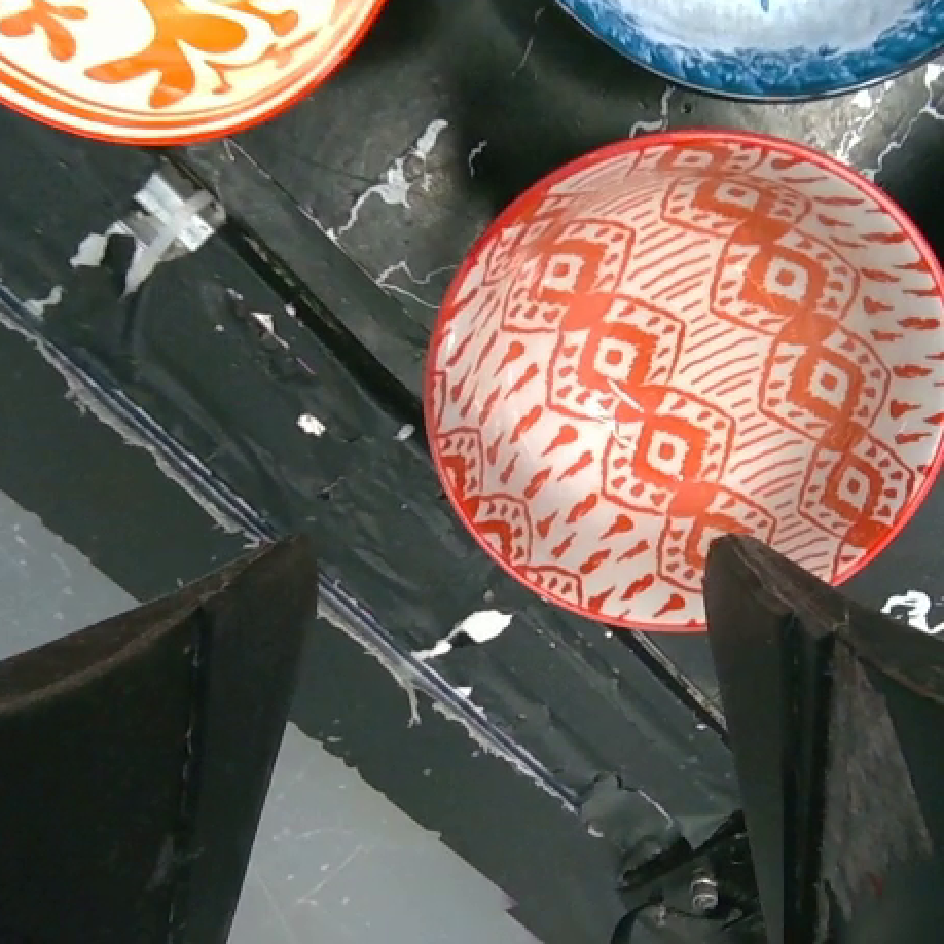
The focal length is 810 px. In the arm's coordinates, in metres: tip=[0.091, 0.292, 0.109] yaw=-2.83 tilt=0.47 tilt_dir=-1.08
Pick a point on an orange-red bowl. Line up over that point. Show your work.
Orange-red bowl: at (149, 50)
Spot straight below the gripper: (542, 408)
Gap right in the picture ≈ -0.086 m
Gap up in the picture ≈ 0.085 m
Picture right, in the arm's axes = (cos(yaw), sin(yaw)) = (cos(-2.83), sin(-2.83)) = (-0.952, -0.307)
Picture up, in the arm's axes = (-sin(yaw), cos(yaw)) = (0.307, -0.952)
Move = gap right × picture right + gap up × picture up = -0.086 × (-0.952, -0.307) + 0.085 × (0.307, -0.952) = (0.108, -0.055) m
New position = tip + move = (0.091, 0.292) + (0.108, -0.055) = (0.199, 0.237) m
Length of the move = √(0.108² + (-0.055)²) = 0.121 m
Lined up before moving (within 0.02 m)? 0.121 ≥ 0.02, so no
